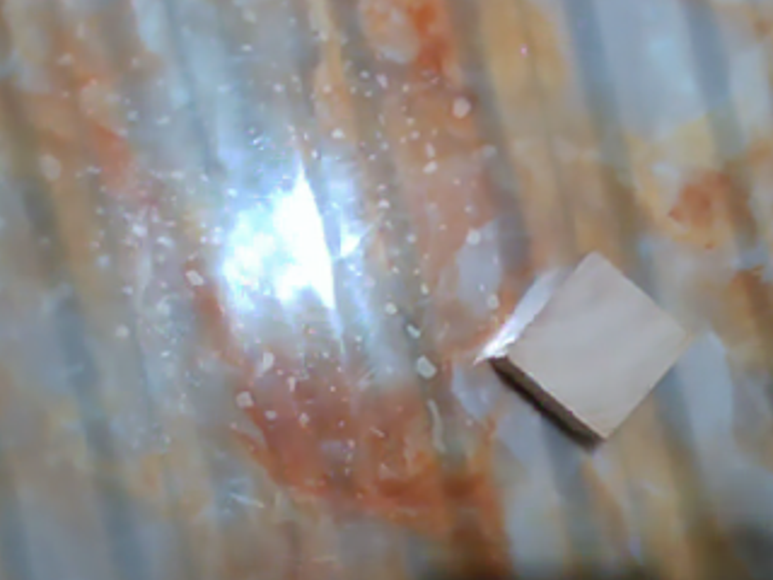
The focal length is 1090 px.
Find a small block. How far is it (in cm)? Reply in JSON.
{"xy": [600, 344], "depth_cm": 39.0}
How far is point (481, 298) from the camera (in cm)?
43.9
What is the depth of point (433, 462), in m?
0.44
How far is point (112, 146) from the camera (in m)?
0.44
